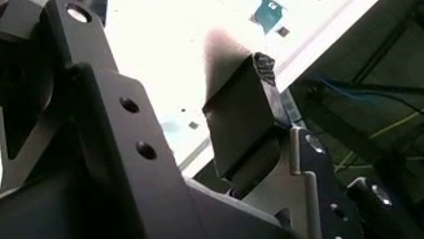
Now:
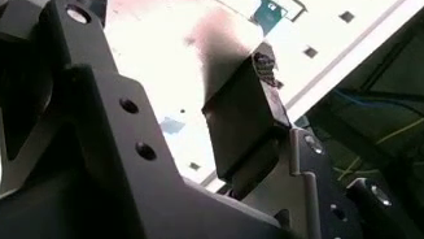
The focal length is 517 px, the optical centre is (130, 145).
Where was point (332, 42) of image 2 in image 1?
[304, 21]
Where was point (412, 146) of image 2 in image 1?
[406, 140]
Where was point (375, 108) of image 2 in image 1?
[367, 102]
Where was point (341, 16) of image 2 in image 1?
out of view
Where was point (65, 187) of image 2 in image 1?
on the gripper
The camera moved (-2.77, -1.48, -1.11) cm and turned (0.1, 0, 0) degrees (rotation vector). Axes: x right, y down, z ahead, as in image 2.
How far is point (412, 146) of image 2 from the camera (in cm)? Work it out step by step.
Match in image 1: (406, 140)
Lens distortion: small
Without the rotation = (406, 140) rotated by (-0.1, 0, 0) degrees = (406, 141)
Parallax in x = 406 - 412 = -6 px, too small to triangulate
Depth by eye ≈ 159.0 cm
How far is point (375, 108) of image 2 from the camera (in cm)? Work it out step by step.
Match in image 1: (367, 102)
Lens distortion: small
Without the rotation = (367, 102) rotated by (-0.1, 0, 0) degrees = (367, 103)
Parallax in x = 367 - 375 = -8 px, too small to triangulate
Depth by eye ≈ 148.1 cm
